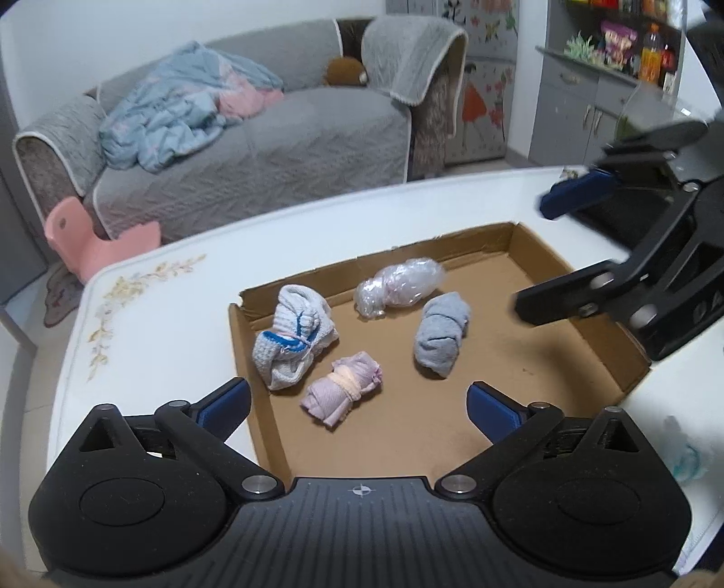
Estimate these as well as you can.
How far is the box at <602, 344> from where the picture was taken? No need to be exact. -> 0.28 m.
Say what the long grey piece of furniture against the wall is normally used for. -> Sitting or lounging
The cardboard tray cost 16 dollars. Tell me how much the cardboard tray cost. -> The cardboard tray cost 16 dollars.
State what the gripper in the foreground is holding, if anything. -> The gripper in the foreground isn't holding anything.
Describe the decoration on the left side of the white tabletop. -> It has a gold-coloured floral design of leaves and flowers.
